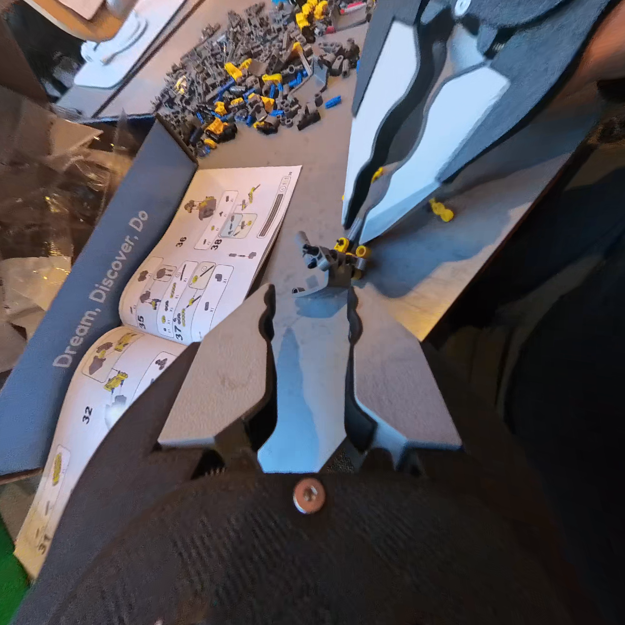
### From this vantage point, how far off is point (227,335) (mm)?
approximately 96mm

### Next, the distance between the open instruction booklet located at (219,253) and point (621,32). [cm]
approximately 23.8cm

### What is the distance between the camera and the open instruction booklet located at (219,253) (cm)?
approximately 22.5cm

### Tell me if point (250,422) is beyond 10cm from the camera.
no

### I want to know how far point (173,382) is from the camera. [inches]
approximately 3.1in

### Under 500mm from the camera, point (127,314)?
yes

